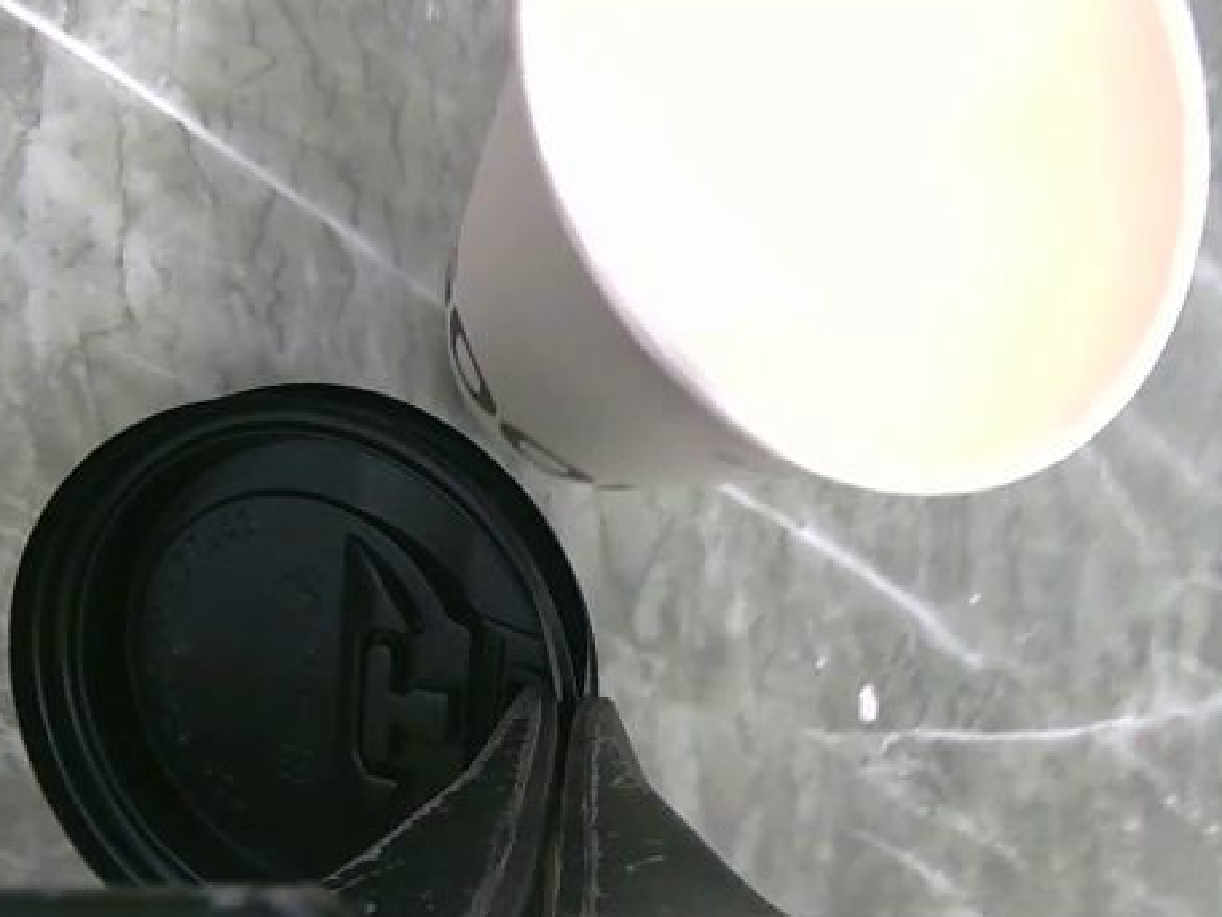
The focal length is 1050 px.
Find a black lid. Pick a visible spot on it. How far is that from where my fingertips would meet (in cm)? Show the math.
Where the fingertips would meet: at (573, 721), depth ≈ 14.9 cm
Black lid: at (288, 601), depth ≈ 17.0 cm
Ahead = object depth - fingertip depth = 17.0 - 14.9 = 2.1 cm
Right of the fingertips ≈ -4.7 cm
Down from the fingertips ≈ -1.7 cm
Distance = √(ahead² + right² + down²) = √(2.1² + (-4.7)² + (-1.7)²) = 5.4 cm
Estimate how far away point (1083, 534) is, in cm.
26.1
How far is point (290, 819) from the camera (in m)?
0.175
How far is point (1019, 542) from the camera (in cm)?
25.4
